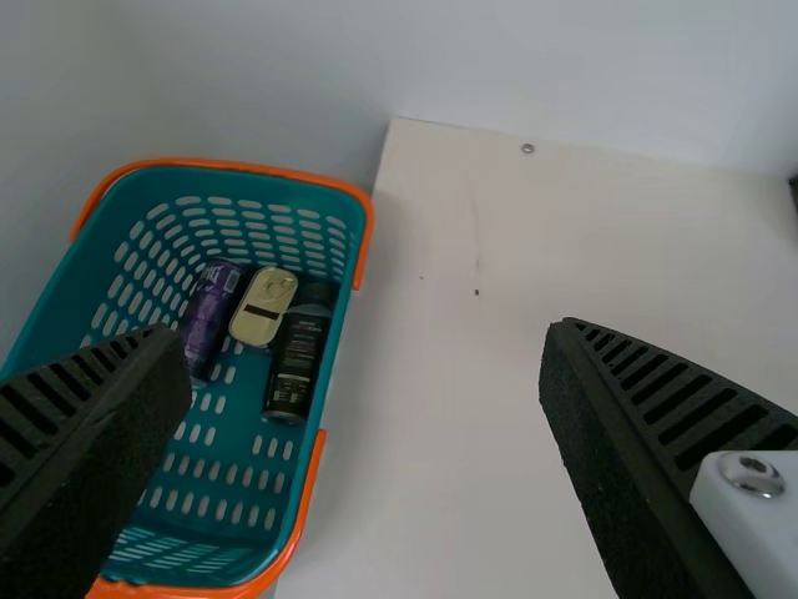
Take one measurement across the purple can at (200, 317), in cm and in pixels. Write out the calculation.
True span ~ 4.7 cm
Opposite edges: (186, 312), (226, 327)
Span in pixels = sqrt((226 - 186)**2 + (327 - 312)**2) = 43 px
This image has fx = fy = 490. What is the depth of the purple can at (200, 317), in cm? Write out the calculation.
Distance from the camera = focal length * true span / span in pixels = 490 * 4.7 / 43 = 53.6 cm
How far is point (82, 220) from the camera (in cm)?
44.0
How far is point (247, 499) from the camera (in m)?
0.510
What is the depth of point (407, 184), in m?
0.547
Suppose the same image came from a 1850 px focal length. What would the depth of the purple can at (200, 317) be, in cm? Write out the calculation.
Distance from the camera = focal length * true span / span in pixels = 1850 * 4.7 / 43 = 202.2 cm
